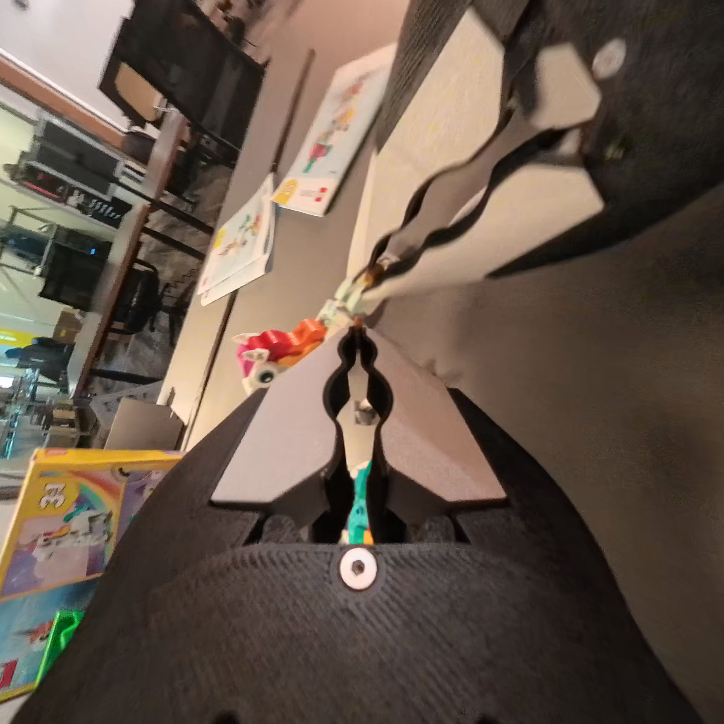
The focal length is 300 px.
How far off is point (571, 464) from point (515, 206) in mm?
111

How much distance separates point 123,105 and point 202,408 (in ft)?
8.098

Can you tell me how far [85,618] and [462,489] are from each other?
69 mm

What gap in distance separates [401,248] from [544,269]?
105mm

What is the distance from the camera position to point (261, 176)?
0.451m

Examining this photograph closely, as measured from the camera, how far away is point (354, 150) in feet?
0.960

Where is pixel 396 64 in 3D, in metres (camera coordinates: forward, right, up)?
(0.087, 0.010, 0.086)

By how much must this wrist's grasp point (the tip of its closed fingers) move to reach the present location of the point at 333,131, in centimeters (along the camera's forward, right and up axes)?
(18.0, -3.1, 23.8)

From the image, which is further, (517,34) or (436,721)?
(517,34)

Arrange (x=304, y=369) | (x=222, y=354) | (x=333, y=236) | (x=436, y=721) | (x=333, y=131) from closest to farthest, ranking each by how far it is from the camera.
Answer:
(x=436, y=721), (x=304, y=369), (x=333, y=236), (x=333, y=131), (x=222, y=354)

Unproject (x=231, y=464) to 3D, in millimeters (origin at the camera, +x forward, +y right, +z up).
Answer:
(72, -31, -24)

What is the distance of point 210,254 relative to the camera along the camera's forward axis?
496 millimetres

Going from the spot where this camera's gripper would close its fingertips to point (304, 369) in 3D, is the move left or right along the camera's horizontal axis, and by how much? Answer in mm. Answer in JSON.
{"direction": "left", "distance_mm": 20}

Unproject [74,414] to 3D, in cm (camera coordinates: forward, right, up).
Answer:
(475.6, -450.8, -82.4)

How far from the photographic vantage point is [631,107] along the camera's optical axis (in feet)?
0.237

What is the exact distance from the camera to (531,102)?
8.6 cm

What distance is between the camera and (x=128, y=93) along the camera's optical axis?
1796 mm

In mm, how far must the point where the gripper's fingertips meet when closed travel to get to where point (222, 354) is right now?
307

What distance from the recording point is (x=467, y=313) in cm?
18.4

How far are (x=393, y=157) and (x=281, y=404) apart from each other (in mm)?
90

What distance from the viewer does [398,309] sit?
0.220m

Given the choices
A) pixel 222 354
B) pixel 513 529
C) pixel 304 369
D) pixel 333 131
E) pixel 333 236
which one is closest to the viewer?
pixel 513 529

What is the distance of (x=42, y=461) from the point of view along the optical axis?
0.258 metres

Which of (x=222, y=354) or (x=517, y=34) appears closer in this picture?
(x=517, y=34)

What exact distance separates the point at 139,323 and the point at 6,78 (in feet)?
10.230

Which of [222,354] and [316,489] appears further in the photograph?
[222,354]

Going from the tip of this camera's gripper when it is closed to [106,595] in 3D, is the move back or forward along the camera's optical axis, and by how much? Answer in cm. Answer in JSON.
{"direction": "back", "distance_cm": 10.2}
